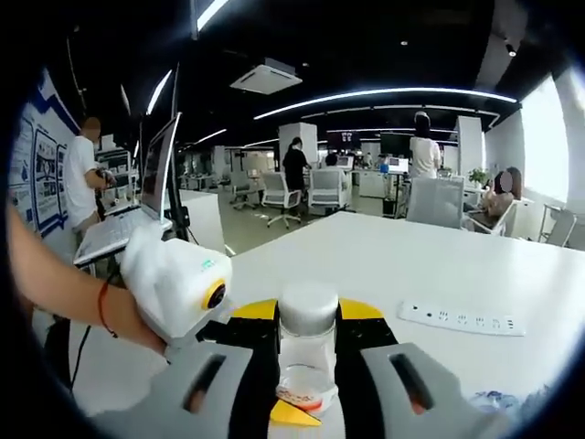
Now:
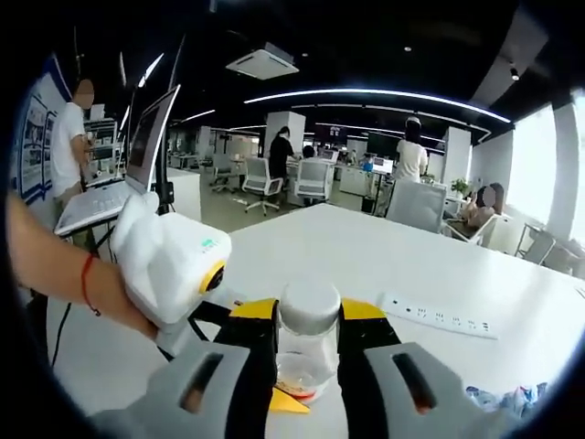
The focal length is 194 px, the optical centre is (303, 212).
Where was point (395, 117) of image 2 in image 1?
[404, 114]
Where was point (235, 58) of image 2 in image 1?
[238, 76]
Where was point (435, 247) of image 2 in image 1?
[456, 243]
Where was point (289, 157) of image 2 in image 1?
[304, 168]
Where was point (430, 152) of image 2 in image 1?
[443, 145]
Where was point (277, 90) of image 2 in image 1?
[284, 102]
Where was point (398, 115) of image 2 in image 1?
[406, 112]
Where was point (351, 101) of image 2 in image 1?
[359, 105]
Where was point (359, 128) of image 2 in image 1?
[371, 130]
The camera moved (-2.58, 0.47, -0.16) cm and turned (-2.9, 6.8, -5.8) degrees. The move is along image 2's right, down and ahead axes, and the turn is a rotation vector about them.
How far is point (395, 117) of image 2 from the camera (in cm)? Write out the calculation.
Match in image 1: (404, 114)
Lens distortion: too large to triangulate
Estimated depth: about 456.9 cm
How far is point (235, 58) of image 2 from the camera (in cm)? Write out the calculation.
Match in image 1: (238, 76)
Lens distortion: too large to triangulate
Estimated depth: about 223.2 cm
